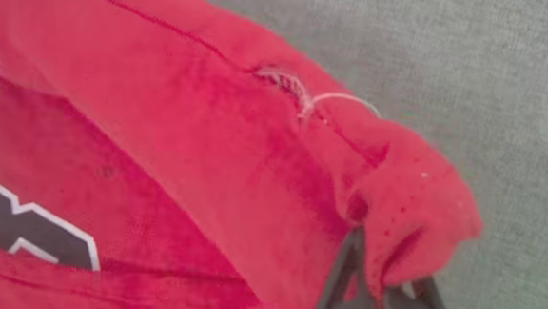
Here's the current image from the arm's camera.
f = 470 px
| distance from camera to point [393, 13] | 178 millimetres. |
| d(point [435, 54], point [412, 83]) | 14 millimetres. |
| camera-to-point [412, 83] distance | 171 millimetres. |
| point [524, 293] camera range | 149 millimetres. |
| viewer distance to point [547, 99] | 155 millimetres. |
